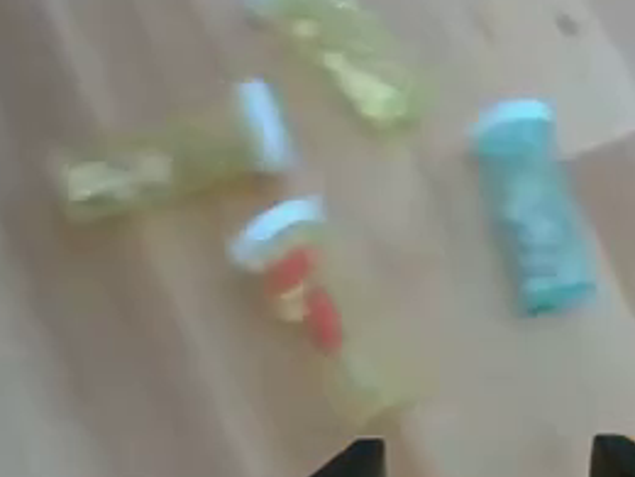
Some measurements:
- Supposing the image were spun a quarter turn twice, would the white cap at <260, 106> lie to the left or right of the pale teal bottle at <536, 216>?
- Right
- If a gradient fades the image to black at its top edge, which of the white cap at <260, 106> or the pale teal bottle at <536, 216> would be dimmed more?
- The white cap
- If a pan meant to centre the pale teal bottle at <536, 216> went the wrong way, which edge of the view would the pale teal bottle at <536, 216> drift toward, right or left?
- Right
